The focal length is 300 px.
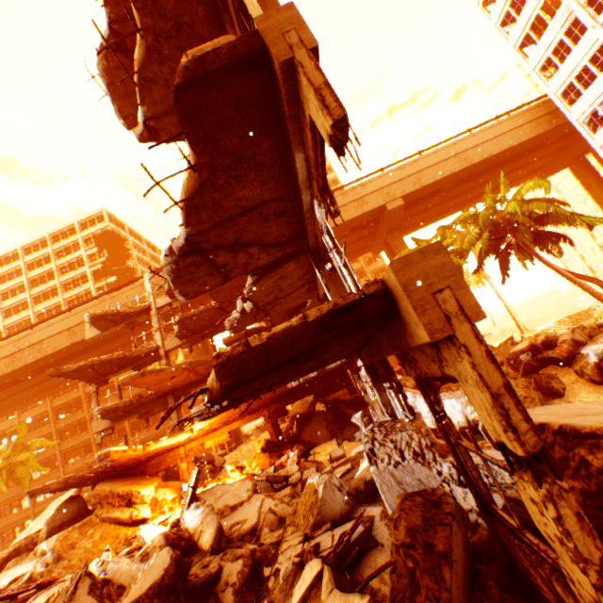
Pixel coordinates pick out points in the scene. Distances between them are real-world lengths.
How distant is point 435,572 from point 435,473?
6.83 feet

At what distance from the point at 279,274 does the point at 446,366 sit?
638 cm

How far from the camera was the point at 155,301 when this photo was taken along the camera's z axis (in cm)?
2050

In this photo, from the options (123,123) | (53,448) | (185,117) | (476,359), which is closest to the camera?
(476,359)

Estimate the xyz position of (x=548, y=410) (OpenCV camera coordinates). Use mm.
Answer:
(3333, 1466, 4062)

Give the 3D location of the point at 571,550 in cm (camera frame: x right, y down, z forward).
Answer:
(168, 155, 188)

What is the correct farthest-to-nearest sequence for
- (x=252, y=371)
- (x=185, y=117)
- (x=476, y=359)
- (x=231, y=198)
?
(x=231, y=198) > (x=185, y=117) > (x=252, y=371) > (x=476, y=359)

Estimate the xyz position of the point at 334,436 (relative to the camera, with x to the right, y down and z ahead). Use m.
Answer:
(1.45, 5.85, 13.04)

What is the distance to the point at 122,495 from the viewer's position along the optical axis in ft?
45.2

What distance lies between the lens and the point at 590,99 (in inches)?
918

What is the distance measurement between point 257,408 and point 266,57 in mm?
15191

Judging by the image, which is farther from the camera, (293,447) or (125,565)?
(293,447)

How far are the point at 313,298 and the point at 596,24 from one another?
95.5 ft

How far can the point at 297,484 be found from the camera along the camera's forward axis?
1016cm

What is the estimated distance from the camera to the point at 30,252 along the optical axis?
51.5m

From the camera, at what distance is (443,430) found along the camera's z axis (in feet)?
11.9

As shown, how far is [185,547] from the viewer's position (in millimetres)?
6039

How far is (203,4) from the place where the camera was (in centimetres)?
489

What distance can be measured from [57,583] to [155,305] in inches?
552

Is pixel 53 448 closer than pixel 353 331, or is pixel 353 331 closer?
pixel 353 331

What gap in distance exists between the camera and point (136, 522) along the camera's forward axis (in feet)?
42.9

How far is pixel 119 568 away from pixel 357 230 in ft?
101

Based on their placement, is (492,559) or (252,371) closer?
(252,371)
